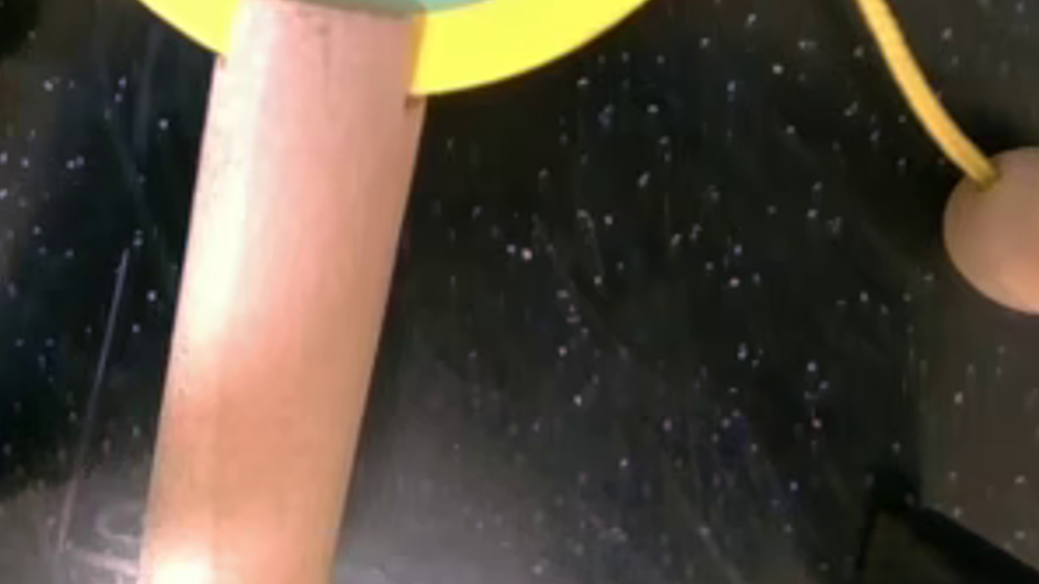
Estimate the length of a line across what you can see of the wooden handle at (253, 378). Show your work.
True size ≈ 1.6 cm
Endpoints: (168, 362), (364, 399)
Apparent size = sqrt((364 - 168)^2 + (399 - 362)^2) = 199 px
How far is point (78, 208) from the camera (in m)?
0.10
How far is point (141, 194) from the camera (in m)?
0.10
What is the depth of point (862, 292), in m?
0.10
